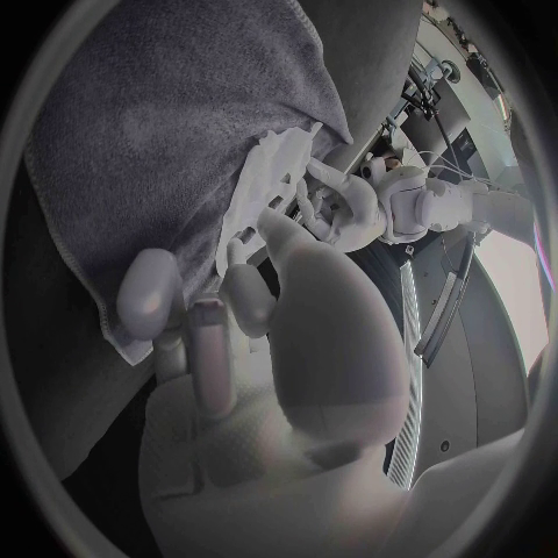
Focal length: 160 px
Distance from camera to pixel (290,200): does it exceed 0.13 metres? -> yep
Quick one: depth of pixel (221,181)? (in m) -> 0.097 metres
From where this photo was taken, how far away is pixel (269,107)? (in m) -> 0.081 metres
